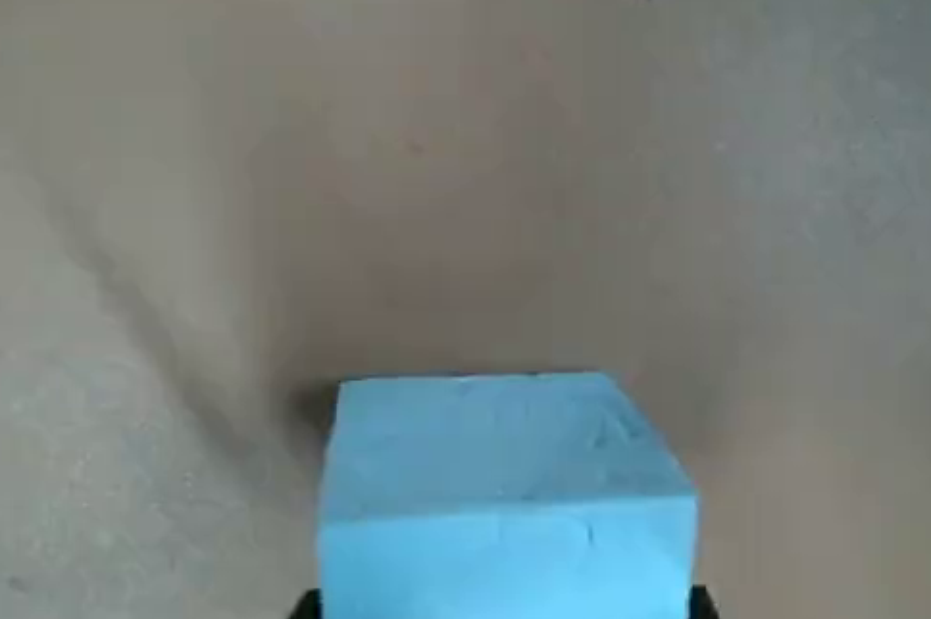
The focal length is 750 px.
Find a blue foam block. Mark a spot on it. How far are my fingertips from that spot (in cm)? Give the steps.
Where the fingertips would meet: at (513, 606), depth ≈ 15.6 cm
Blue foam block: at (510, 516), depth ≈ 11.1 cm
Forward = object depth - fingertip depth = 11.1 - 15.6 = -4.5 cm
Right of the fingertips ≈ 0.2 cm
Down from the fingertips ≈ -2.9 cm
Distance = sqrt(forward^2 + right^2 + down^2) = sqrt((-4.5)^2 + 0.2^2 + (-2.9)^2) = 5.4 cm
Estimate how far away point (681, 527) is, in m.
0.117
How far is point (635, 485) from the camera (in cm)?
12.0
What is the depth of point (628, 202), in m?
0.167
